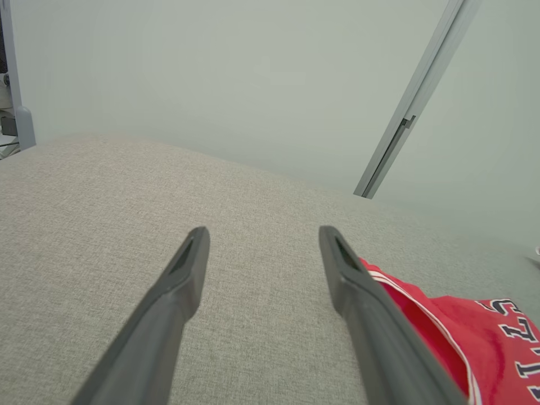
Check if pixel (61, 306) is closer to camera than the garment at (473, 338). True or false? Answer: True
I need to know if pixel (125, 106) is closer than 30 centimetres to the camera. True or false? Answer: False
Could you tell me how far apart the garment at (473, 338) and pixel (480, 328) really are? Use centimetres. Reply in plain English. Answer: Pixel (480, 328) lies at a distance from the garment at (473, 338) of about 1.8 centimetres.
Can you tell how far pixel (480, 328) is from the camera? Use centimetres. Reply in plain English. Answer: The z-distance from the camera to pixel (480, 328) is 24.5 centimetres.
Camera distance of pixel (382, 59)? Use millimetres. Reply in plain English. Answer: The estimated depth of pixel (382, 59) from the camera is 624 millimetres.
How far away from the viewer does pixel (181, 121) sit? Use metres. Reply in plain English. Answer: From the viewpoint of this photo, pixel (181, 121) is 0.703 metres away.
